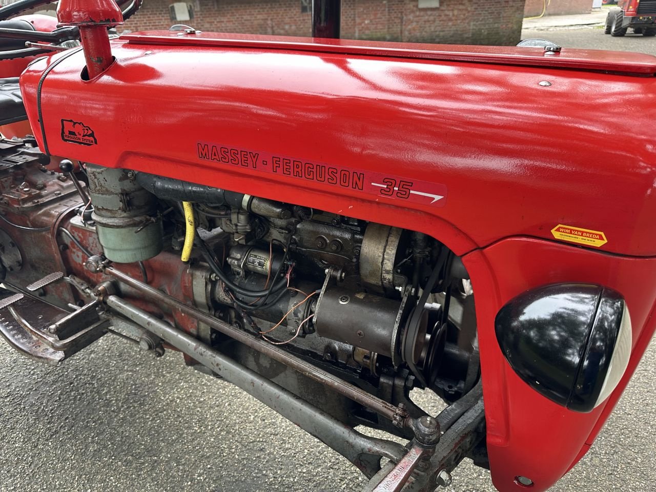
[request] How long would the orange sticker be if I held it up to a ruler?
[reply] 0.09 m.
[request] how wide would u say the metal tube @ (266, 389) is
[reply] 0.05 m.
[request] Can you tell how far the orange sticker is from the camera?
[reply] 1.03 m.
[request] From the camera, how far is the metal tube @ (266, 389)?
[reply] 1.51 m.
